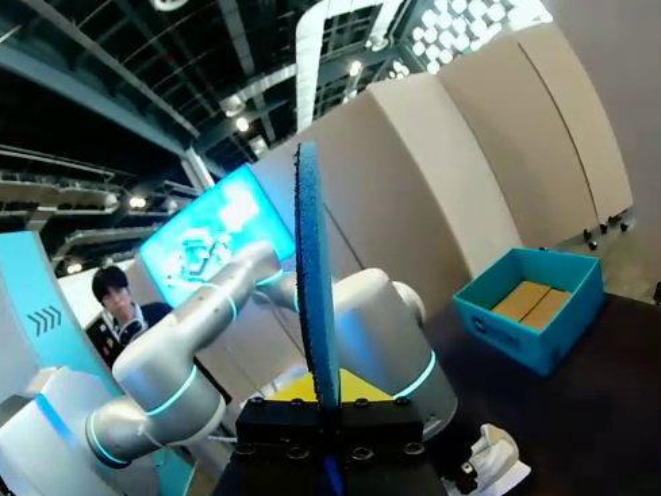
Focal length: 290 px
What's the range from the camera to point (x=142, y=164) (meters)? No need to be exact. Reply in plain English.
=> I'd estimate 5.4m.
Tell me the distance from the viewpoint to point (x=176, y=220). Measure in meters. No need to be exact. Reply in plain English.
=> It's about 1.7m away.
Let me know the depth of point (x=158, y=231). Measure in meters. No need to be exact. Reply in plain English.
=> Somewhere near 1.7m.
